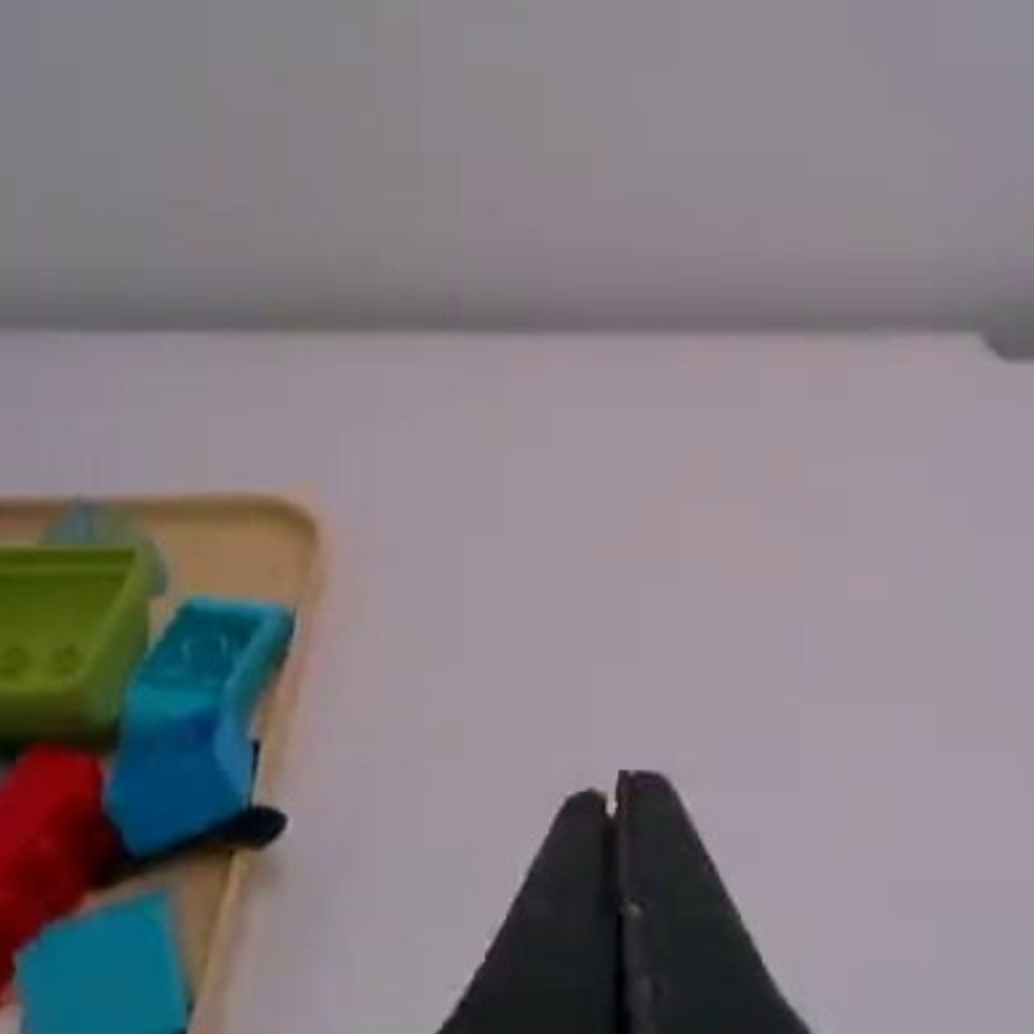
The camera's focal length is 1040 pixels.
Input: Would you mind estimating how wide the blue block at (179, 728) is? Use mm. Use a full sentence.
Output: Width-wise, the blue block at (179, 728) comes in at 40 mm.
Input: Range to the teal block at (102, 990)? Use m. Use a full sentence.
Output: The estimated depth of the teal block at (102, 990) from the camera is 0.238 m.
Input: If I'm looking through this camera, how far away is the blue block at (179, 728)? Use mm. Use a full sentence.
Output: The depth of the blue block at (179, 728) is 298 mm.
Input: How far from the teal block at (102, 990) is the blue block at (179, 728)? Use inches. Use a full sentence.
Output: The blue block at (179, 728) and the teal block at (102, 990) are 3.0 in apart.
